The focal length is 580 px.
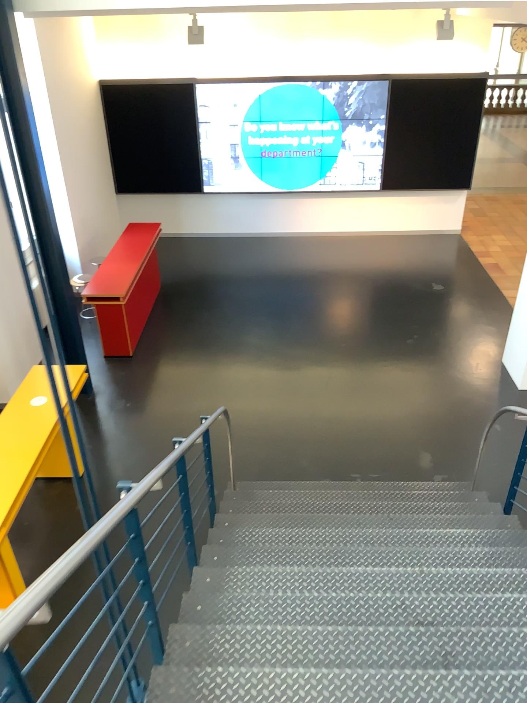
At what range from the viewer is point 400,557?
11.1ft

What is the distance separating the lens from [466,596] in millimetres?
2887

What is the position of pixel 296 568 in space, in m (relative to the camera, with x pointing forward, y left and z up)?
(3.25, -0.19, -1.25)

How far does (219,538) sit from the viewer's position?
12.3 feet

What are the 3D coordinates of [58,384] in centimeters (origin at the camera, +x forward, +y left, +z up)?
(163, 57, -11)

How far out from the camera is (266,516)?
4191 millimetres

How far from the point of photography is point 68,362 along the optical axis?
5.28ft

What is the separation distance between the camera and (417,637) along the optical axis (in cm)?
250

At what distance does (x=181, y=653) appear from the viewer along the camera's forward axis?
233 cm

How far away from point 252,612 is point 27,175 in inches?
85.7

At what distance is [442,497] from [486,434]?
0.61m

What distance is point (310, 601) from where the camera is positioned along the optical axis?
2.84 meters

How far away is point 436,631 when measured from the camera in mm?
2545

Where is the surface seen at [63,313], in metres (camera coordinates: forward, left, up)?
(1.57, 0.54, 0.08)
